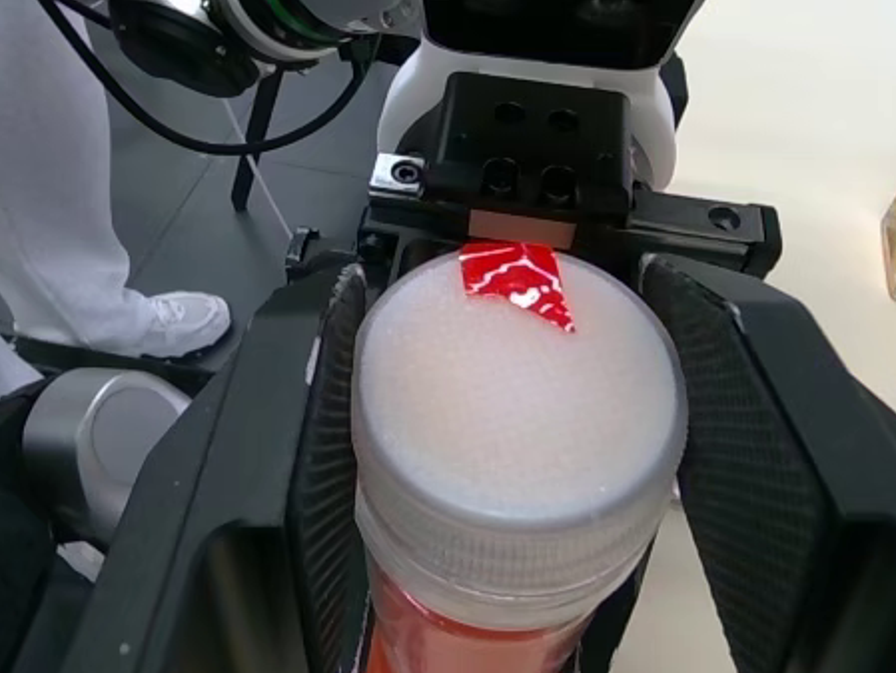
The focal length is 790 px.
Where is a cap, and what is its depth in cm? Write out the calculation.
Location: (517, 410)
Endpoints: (354, 442), (683, 442)
Size in pixels = 683 − 354 = 329 px
Physical size ≈ 3.4 cm
Distance = focal length × physical size / size in pixels = 790 × 3.4 / 329 = 8.2 cm
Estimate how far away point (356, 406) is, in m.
0.084
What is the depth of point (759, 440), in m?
0.067
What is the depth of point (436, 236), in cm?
13.6
